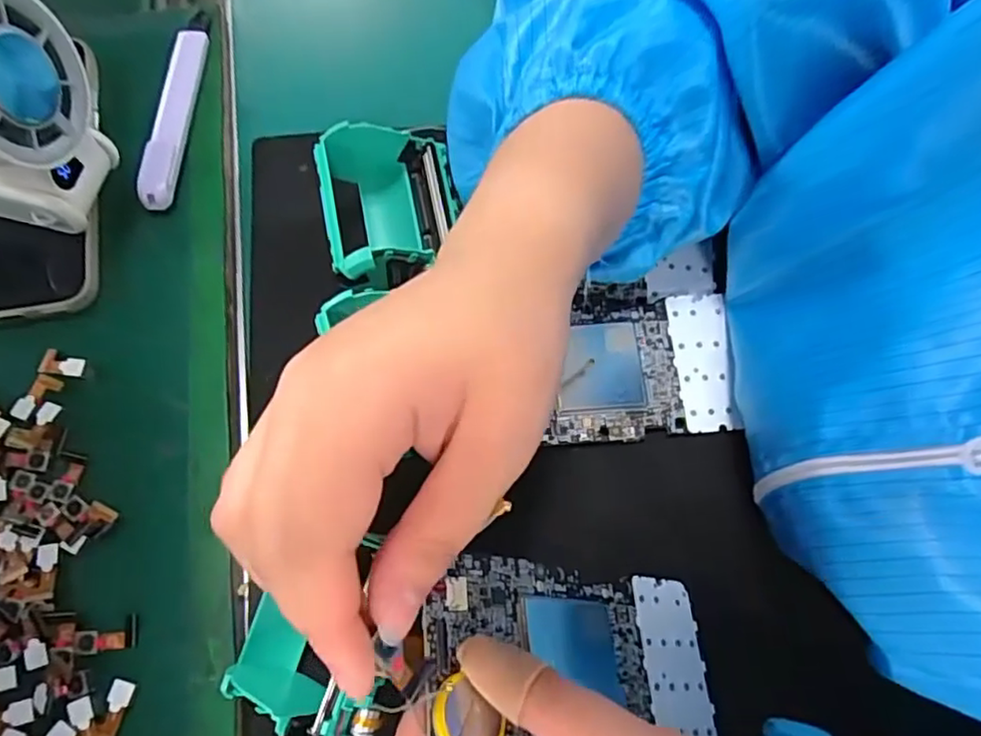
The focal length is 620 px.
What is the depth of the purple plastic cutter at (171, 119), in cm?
32.2
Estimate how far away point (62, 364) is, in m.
0.277
